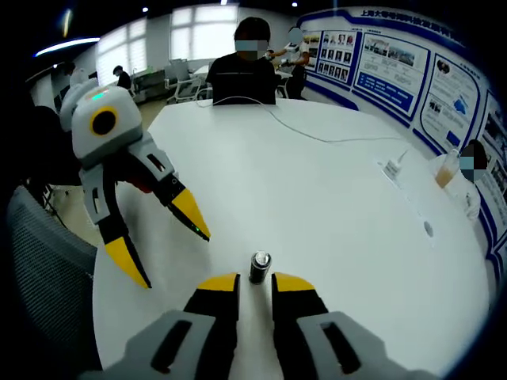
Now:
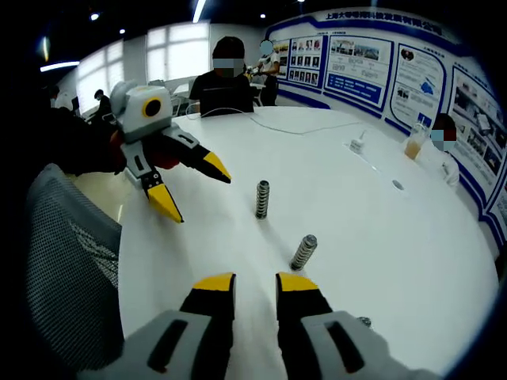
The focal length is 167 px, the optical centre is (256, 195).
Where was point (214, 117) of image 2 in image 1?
[227, 106]
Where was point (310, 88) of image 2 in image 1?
[338, 84]
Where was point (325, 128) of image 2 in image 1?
[356, 137]
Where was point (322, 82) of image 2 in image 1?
[352, 80]
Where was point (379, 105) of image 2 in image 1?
[408, 114]
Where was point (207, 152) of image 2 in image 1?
[181, 189]
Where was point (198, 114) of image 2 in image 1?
[211, 101]
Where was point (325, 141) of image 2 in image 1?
[355, 155]
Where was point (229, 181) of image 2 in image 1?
[208, 239]
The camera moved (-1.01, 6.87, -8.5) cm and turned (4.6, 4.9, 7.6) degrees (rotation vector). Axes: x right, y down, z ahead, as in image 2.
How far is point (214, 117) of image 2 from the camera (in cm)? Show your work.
In image 1: (227, 106)
Lens distortion: too large to triangulate
Estimated depth ≈ 59.5 cm
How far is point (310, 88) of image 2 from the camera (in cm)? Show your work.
In image 1: (338, 84)
Lens distortion: too large to triangulate
Estimated depth ≈ 257.5 cm
